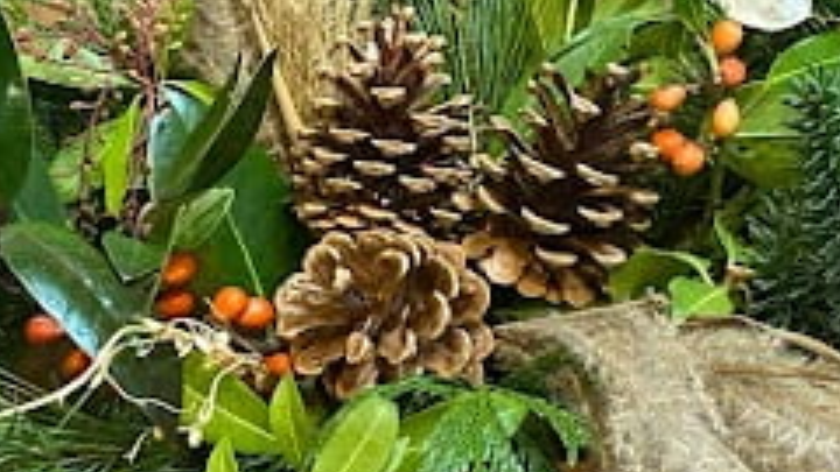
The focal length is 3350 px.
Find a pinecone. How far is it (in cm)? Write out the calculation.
Position in the image: (568, 190)
Opposite edges: (530, 295), (614, 68)
Size in the image = sqrt((614 - 530)^2 + (295 - 68)^2) = 242 px
True size: about 7.8 cm
Depth = focal length * true size / size in the image = 3350 * 7.8 / 242 = 108.0 cm
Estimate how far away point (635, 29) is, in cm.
115.2
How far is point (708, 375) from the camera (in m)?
1.033
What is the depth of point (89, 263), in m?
1.053
